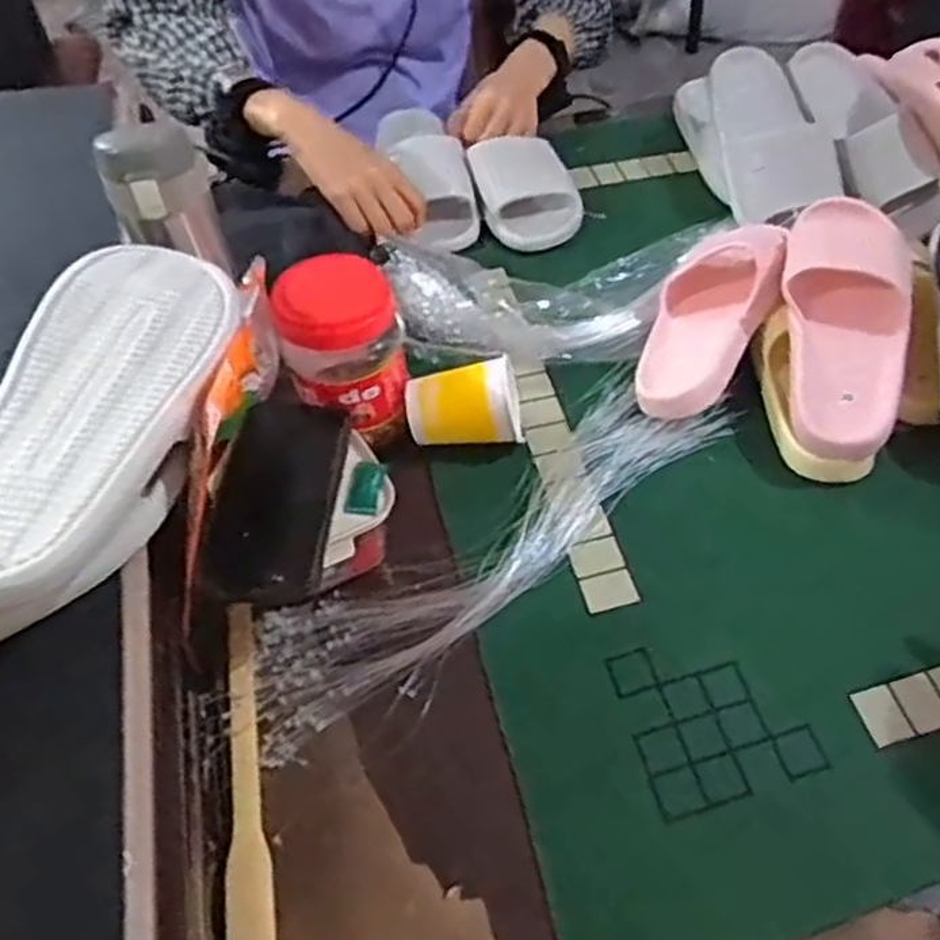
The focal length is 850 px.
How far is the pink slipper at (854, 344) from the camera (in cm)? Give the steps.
Opposite edges: (846, 197), (846, 460)
Physical size across the view: about 22.4 cm
Size in the image = 460 - 197 = 263 px
Distance = focal length * physical size / size in the image = 850 * 22.4 / 263 = 72.4 cm
